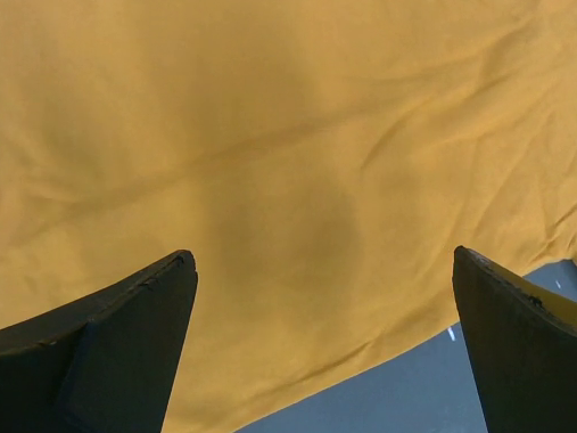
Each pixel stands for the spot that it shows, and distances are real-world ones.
What's the straight distance from the spot at pixel column 1, row 276 over to the spot at pixel column 274, row 410? 12.5 cm
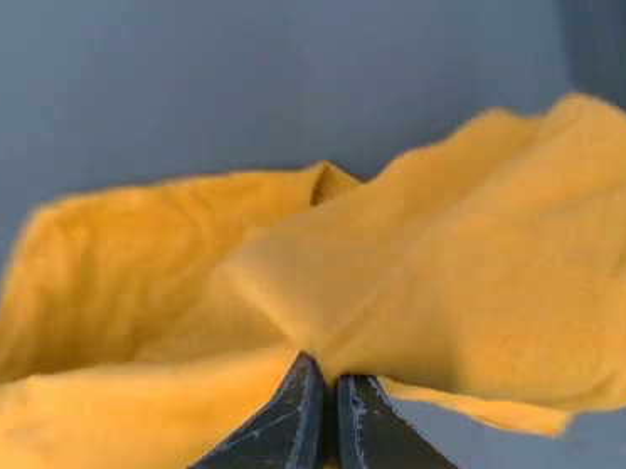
What's the straight distance from the spot at pixel column 411, row 123 over to the spot at pixel column 549, row 37? 8.2 cm
